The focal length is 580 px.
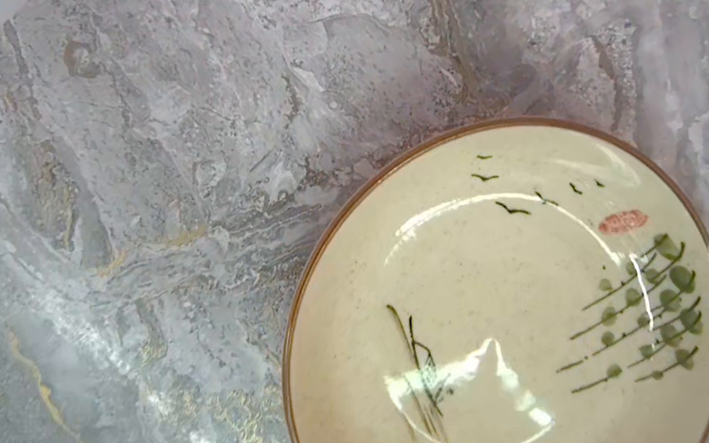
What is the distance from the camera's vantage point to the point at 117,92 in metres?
0.22

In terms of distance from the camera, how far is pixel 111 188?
23.1cm

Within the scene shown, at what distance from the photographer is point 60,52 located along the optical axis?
0.22 meters

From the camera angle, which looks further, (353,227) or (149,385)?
(149,385)

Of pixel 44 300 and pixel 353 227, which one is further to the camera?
pixel 44 300

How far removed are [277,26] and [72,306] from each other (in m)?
0.13

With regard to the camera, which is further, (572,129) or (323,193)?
(323,193)

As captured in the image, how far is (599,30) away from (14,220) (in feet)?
0.81

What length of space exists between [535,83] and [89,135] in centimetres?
18.2

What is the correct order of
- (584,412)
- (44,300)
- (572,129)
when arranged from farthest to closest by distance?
(584,412) > (44,300) > (572,129)

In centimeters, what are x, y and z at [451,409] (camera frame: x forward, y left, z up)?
(25.7, -4.2, -7.4)

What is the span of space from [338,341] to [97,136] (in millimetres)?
121

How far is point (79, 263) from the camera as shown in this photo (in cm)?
23.5

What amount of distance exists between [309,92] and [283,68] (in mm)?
14

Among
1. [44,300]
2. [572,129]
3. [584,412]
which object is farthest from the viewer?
[584,412]

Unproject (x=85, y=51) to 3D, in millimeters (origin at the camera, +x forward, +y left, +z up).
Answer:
(220, 103, 62)

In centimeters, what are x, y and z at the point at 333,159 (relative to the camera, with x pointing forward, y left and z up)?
(23.7, 0.8, 2.5)

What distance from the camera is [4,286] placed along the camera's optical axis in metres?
0.23

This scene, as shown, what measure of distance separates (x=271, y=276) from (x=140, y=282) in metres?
0.05

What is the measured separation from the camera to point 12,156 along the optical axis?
0.738ft

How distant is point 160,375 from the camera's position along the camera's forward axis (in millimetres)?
248

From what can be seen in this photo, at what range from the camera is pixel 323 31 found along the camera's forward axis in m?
0.23

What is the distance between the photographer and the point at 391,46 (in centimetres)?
23.0
